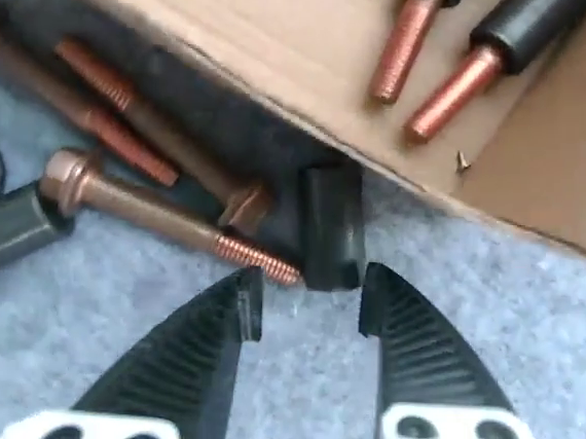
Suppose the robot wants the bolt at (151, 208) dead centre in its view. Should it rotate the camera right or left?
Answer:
left
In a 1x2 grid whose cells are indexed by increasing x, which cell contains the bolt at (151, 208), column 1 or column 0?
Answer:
column 0
